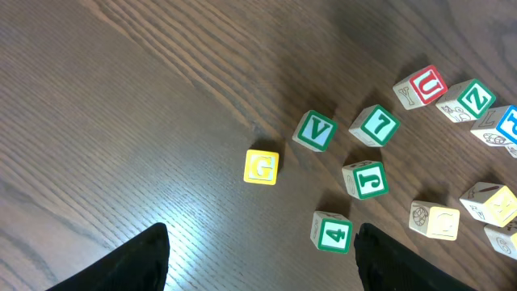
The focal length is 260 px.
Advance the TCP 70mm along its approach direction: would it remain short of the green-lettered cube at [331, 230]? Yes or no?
Yes
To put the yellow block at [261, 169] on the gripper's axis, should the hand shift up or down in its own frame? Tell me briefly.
The gripper should go down.
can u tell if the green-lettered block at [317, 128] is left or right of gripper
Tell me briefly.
Right, judging by the image.
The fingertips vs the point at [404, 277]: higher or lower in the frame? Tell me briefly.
The fingertips are higher in the frame.
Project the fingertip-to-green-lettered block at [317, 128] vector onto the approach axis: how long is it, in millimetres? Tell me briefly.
That'd be 158mm.
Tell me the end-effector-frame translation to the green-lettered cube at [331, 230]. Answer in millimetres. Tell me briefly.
It's 68mm right, 108mm down and 115mm forward in the gripper's frame.
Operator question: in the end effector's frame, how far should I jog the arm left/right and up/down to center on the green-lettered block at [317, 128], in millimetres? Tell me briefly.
It's 54mm right and 22mm down.
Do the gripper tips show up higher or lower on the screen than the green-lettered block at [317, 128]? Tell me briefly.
In the image, the gripper tips appear lower than the green-lettered block at [317, 128].
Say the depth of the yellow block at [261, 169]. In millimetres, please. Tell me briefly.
About 243mm from the camera.
